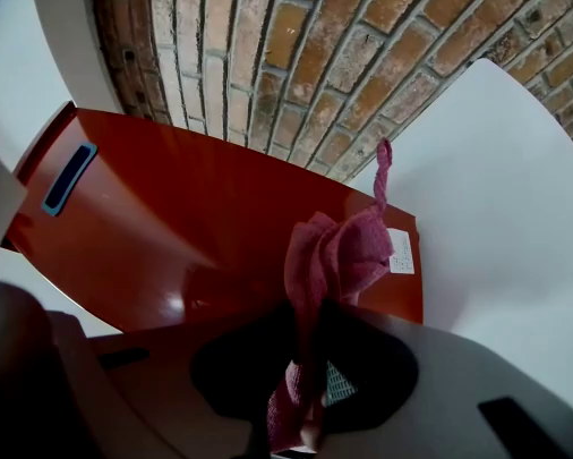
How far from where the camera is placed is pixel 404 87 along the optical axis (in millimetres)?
185

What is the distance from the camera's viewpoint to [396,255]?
0.155 meters

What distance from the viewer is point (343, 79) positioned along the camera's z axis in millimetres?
212

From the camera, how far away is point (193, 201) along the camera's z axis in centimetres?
12.7

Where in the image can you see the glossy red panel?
(177, 247)

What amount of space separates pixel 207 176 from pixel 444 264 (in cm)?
27.4

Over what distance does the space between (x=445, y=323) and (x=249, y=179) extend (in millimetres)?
264

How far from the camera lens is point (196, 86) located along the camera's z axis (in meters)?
0.279

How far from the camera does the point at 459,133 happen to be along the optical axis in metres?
0.143

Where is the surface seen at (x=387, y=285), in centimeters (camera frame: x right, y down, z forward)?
(9.5, 5.5, 14.3)

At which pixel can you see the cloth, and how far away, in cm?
[331,255], 10.8 cm

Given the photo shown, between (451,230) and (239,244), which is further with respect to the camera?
(451,230)

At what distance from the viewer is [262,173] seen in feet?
0.490

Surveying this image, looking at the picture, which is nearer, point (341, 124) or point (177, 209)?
point (177, 209)

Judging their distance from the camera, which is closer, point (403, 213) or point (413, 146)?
point (403, 213)

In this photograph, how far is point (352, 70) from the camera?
0.633ft

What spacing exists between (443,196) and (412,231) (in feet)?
0.241

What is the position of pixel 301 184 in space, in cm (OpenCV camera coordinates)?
(1.4, -4.3, 15.6)

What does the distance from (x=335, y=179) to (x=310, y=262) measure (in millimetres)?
412
